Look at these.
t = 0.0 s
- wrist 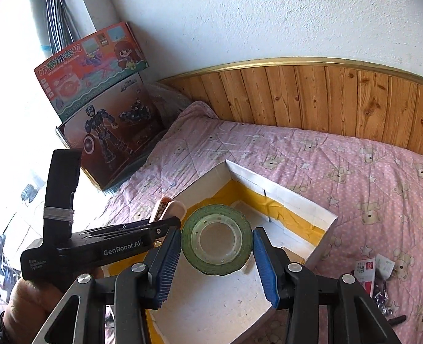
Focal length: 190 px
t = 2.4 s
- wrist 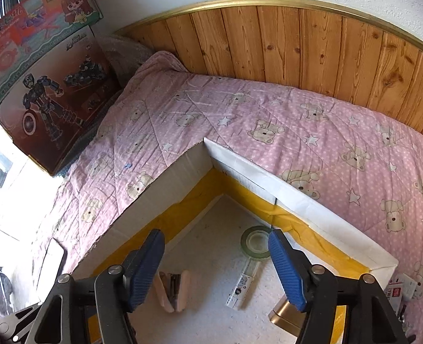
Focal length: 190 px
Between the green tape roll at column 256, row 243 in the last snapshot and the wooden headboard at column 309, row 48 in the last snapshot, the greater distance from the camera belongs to the wooden headboard.
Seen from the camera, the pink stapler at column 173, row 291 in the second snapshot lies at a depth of 200 mm.
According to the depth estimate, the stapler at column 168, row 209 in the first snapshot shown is 214 mm from the camera.
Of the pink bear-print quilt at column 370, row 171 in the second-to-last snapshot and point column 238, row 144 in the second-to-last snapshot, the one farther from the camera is point column 238, row 144 in the second-to-last snapshot.
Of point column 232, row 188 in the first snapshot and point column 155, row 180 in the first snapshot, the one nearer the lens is point column 232, row 188 in the first snapshot.
